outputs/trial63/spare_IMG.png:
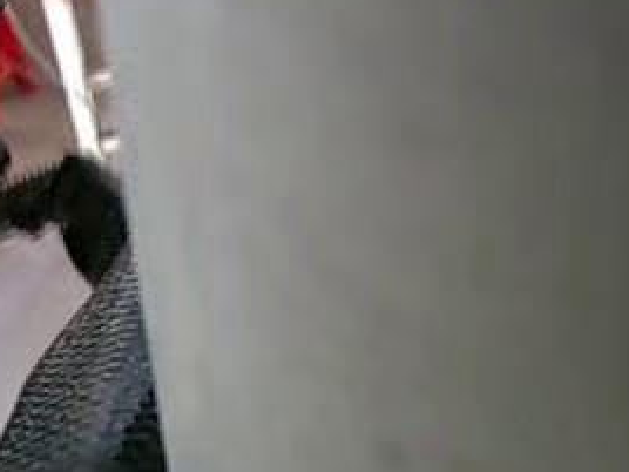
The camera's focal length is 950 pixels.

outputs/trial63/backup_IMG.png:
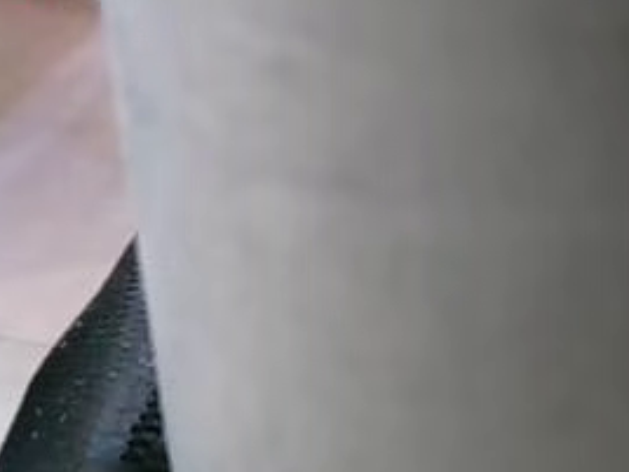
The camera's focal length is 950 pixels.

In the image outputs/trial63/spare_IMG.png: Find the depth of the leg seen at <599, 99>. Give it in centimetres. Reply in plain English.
Its depth is about 4.4cm.
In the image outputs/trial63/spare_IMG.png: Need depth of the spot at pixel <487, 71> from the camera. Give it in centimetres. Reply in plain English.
Its depth is about 4.5cm.
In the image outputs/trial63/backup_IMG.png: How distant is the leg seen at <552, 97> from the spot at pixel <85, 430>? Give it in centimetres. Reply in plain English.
Straight line: 4.0cm.
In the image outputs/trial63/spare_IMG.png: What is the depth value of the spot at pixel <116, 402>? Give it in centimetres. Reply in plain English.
The spot at pixel <116, 402> sits about 6.8cm away.
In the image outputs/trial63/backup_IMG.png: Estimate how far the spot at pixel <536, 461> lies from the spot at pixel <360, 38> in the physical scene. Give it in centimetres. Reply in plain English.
Estimated: 2.6cm.
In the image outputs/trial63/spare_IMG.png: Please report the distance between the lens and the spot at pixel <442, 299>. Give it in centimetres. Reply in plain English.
About 5.1cm.
